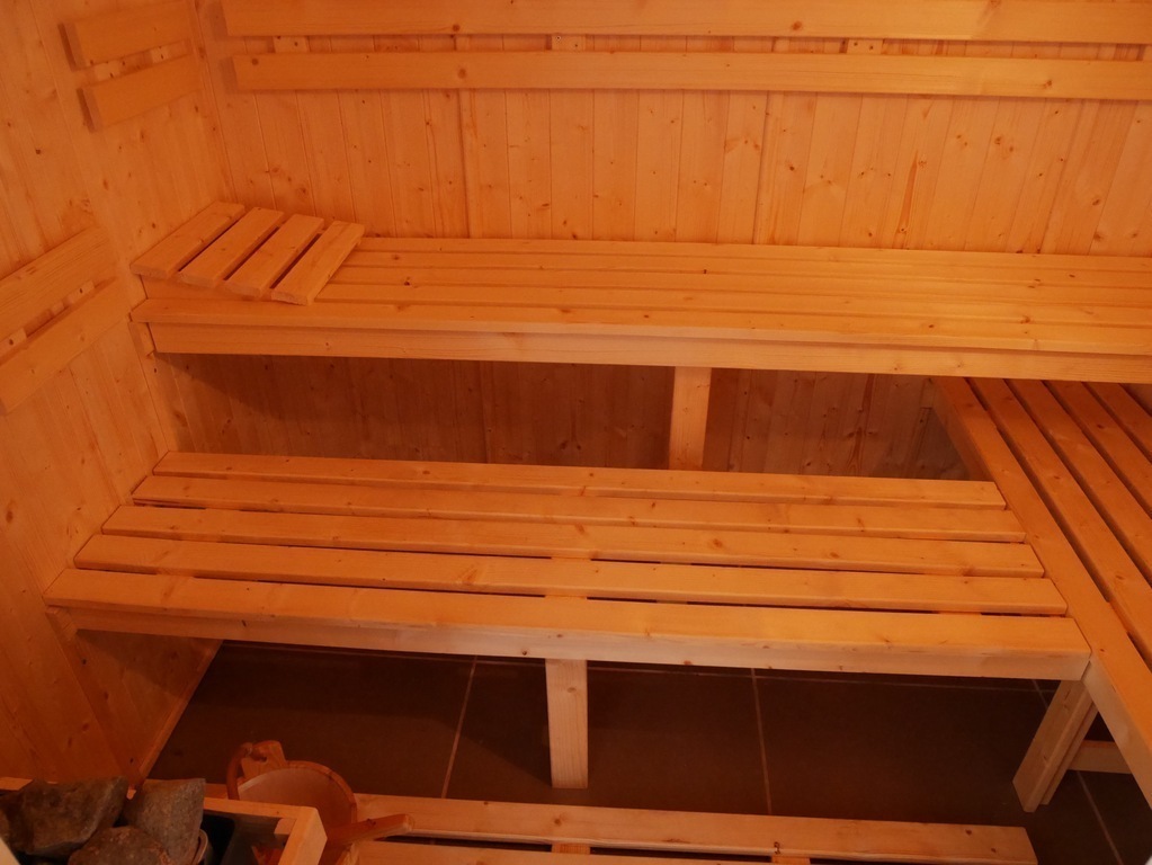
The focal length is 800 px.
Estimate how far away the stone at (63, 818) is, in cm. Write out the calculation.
Edge pixels: (0, 812), (123, 806)
Actual size ≈ 11.5 cm
Apparent size = sqrt((123 - 0)^2 + (812 - 806)^2) = 123 px
Distance from the camera = focal length * actual size / apparent size = 800 * 11.5 / 123 = 74.8 cm
